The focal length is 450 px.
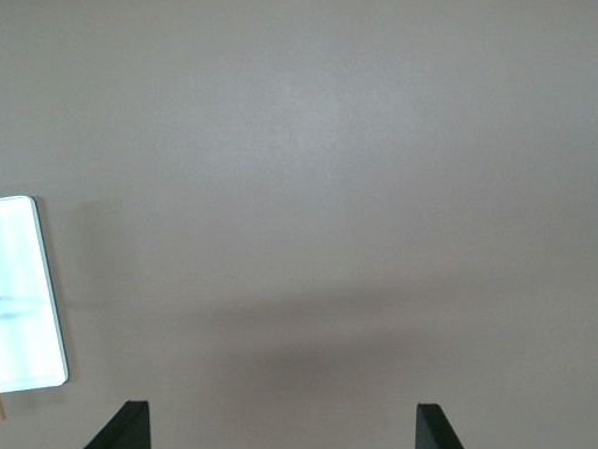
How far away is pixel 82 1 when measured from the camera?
53.6 cm

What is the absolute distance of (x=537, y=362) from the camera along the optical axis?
1.797 ft

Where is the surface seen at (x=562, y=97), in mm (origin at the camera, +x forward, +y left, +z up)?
(521, -309, 149)

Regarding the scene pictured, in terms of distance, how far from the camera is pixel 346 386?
0.560 meters

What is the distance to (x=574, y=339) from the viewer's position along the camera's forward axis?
0.543 metres

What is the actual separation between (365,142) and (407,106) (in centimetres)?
6.4

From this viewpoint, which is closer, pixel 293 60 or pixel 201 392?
pixel 293 60

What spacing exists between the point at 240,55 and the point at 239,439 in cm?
47.3

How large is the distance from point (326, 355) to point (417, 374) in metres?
0.117

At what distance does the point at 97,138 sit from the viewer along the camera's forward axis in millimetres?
548

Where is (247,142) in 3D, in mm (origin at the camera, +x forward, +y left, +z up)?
(541, 60, 96)

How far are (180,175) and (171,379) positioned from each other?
25.6 centimetres

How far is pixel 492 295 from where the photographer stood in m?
0.543

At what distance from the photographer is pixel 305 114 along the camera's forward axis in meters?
0.535

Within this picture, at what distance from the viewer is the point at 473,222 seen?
1.762 feet

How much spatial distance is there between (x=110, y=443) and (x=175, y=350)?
1.531ft

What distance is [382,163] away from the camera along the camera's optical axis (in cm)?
53.6

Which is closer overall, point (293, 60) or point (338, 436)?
point (293, 60)

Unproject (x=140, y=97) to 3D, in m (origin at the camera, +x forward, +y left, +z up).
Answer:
(0.542, 0.186, 0.149)

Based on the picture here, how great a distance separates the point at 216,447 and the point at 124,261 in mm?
265

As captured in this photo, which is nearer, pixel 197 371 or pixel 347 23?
pixel 347 23
